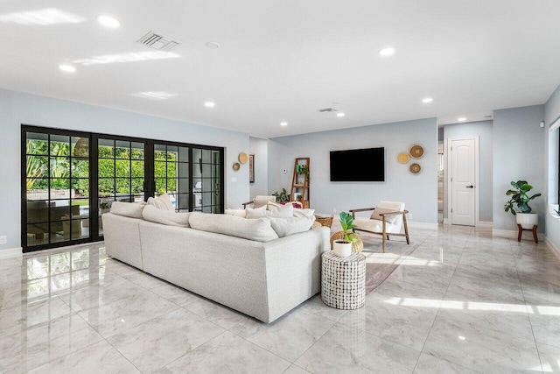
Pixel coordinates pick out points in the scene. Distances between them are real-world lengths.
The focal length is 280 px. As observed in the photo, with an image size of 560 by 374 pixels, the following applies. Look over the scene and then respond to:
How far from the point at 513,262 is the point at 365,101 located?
127 inches

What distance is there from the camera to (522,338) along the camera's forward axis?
2.02m

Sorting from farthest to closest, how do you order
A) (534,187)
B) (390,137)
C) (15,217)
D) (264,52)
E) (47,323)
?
1. (390,137)
2. (534,187)
3. (15,217)
4. (264,52)
5. (47,323)

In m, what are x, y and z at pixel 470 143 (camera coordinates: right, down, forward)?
(4.64, -1.07, 6.84)

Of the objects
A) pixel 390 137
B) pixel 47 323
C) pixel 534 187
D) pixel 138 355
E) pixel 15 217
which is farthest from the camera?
pixel 390 137

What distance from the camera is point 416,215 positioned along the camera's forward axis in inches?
260

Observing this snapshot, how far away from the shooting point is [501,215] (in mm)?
5590

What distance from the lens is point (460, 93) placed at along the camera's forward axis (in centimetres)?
446

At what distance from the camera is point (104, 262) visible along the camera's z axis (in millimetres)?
3920

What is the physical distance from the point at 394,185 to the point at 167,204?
5.24 m

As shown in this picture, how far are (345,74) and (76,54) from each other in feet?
10.2

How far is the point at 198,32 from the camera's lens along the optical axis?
262 centimetres

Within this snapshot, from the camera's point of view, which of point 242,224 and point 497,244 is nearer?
point 242,224

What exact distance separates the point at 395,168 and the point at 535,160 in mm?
2522

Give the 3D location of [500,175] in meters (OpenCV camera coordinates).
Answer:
(4.32, -0.22, 5.50)

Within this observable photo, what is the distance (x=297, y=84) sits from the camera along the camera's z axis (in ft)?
13.3

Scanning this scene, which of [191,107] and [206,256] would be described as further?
[191,107]

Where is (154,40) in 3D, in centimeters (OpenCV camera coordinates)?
(-123, -143, 275)

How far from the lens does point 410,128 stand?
21.6ft

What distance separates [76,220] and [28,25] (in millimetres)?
3506

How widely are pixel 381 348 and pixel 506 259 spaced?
10.6 ft

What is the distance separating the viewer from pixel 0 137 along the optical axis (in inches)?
164
